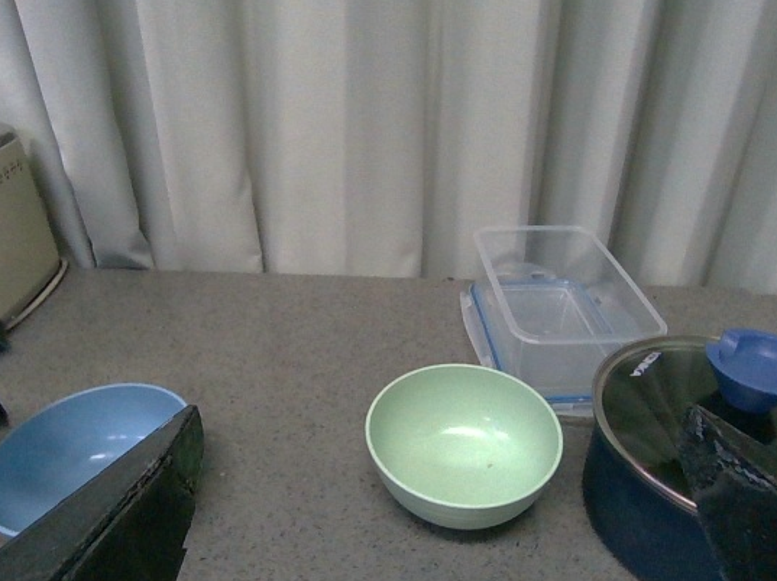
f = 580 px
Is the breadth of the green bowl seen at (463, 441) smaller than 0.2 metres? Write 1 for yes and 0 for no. 1
